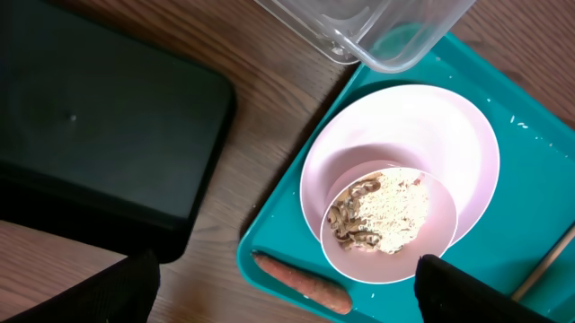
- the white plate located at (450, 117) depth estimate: 25.8 centimetres
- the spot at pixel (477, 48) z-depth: 25.2 centimetres
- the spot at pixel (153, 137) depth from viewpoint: 26.4 centimetres
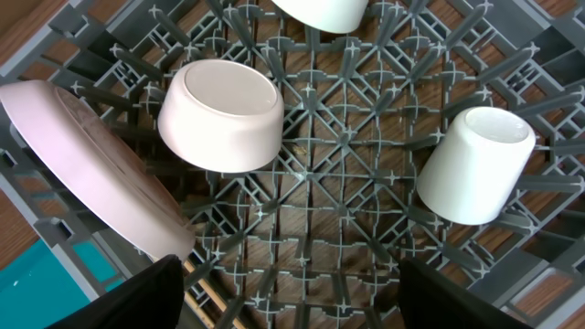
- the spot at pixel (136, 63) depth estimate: 30.9 centimetres
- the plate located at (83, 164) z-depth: 16.5 centimetres
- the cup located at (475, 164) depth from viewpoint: 22.8 centimetres
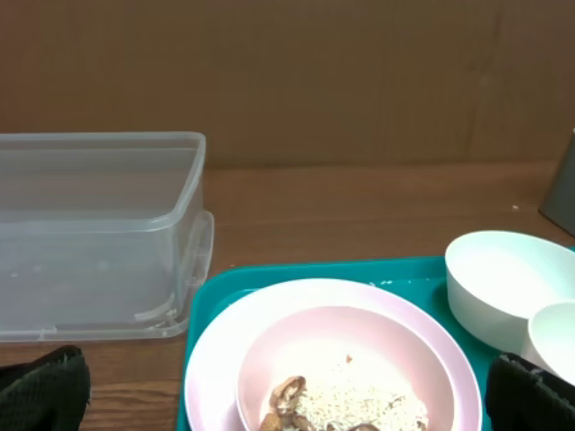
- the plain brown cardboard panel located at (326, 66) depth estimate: 56.7 centimetres
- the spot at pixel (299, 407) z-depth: 24.4 centimetres
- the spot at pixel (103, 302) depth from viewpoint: 31.5 centimetres
